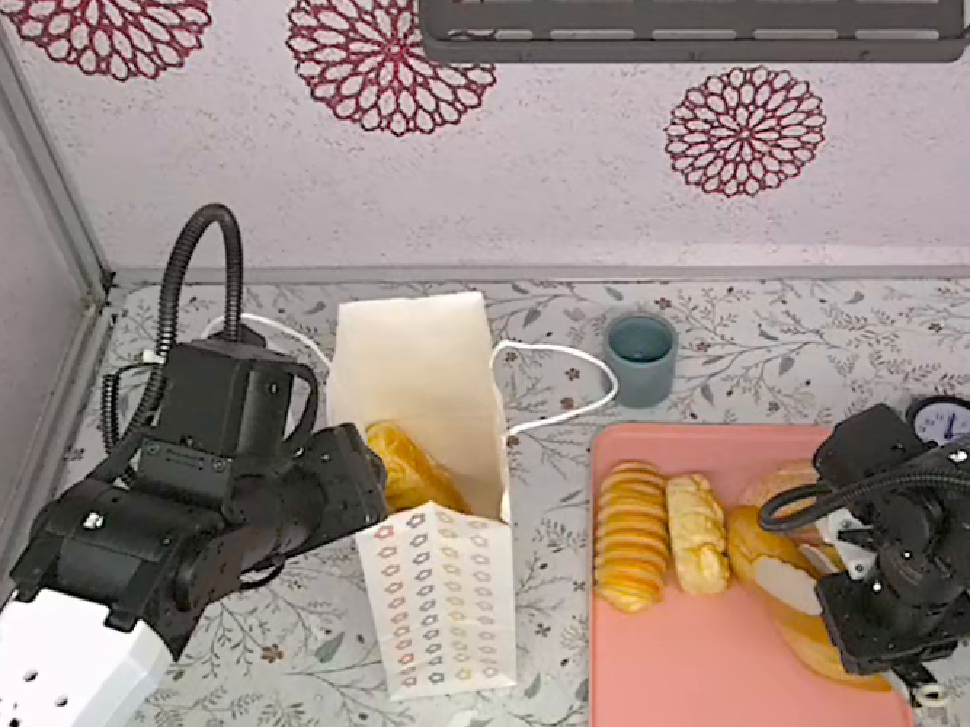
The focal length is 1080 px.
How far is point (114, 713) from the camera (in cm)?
44.5
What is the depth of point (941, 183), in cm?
120.6
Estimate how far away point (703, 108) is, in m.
1.127
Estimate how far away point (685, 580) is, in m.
0.946
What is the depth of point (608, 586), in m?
0.964
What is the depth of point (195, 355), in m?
0.545
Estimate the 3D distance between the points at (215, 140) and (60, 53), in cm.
16.5
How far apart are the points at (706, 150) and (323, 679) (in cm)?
66.5
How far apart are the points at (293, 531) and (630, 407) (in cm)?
53.7
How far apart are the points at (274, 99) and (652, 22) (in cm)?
40.2
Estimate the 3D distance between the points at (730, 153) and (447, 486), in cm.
48.8
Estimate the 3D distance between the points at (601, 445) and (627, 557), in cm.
15.2
